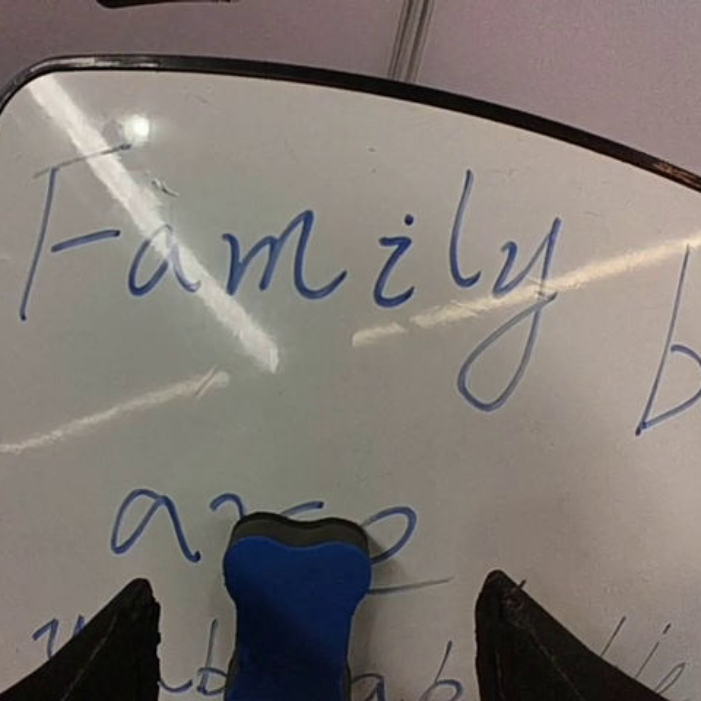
Q1. How far is the whiteboard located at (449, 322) from the end effector fingertips?
A1. ~0.080 m

Q2. Is the pointing axis of your fingers within 0.032 m of the blue eraser? (Y/N)
A2. Y

Q3. please estimate depth for the blue eraser
A3. ~0.116 m

